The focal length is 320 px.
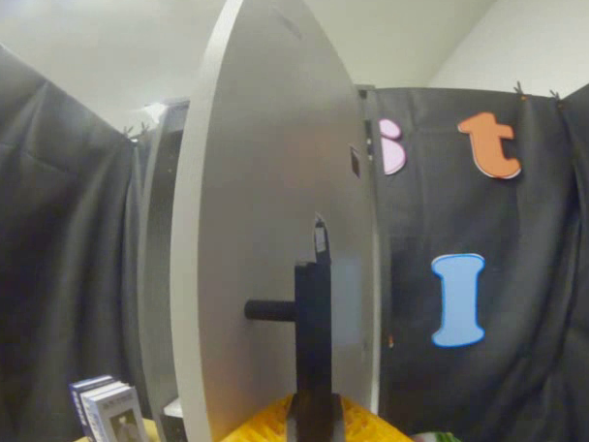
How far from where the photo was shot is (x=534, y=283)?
0.686 metres

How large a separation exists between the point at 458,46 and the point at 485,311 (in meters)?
1.825

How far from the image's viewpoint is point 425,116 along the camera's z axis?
0.912 metres

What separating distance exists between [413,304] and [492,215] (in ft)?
1.232

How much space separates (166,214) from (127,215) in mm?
697

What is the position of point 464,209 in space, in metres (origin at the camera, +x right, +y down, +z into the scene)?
(0.476, -0.052, 0.810)

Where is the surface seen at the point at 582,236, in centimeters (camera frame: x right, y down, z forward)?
(85.2, 0.6, 65.9)

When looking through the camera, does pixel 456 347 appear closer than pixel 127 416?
No

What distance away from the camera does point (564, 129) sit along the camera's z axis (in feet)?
2.406

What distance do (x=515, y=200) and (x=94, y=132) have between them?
1406mm

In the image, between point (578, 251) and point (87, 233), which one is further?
point (87, 233)

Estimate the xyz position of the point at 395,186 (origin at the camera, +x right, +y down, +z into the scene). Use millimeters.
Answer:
(292, -122, 894)

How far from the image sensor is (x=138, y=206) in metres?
1.079

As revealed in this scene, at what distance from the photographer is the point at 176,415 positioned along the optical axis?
0.393 meters

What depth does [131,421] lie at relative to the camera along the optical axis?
0.562 m

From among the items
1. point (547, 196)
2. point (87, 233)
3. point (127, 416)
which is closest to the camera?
point (127, 416)

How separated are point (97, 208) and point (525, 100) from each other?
153.7 cm

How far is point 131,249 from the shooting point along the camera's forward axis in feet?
3.394

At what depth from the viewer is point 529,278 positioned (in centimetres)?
69.7

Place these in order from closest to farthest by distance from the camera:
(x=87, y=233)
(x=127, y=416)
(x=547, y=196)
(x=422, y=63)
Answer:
(x=127, y=416) → (x=547, y=196) → (x=87, y=233) → (x=422, y=63)

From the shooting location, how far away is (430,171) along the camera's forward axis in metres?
0.869

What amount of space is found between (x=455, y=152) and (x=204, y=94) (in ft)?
2.971

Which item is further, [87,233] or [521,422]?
[87,233]
